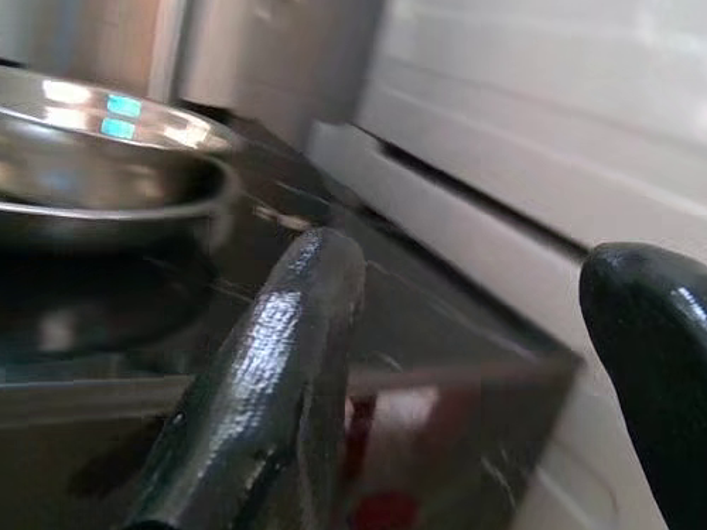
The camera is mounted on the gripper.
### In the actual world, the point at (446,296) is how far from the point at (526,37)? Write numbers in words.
Twenty-two centimetres

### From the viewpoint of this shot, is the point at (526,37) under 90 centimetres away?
Yes

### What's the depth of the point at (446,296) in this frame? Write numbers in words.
Thirty-six centimetres

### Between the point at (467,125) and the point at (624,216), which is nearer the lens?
The point at (624,216)

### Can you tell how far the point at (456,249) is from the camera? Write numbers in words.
Forty-seven centimetres

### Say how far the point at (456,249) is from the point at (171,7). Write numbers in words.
Twenty-nine centimetres

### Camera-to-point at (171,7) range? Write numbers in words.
Forty-one centimetres

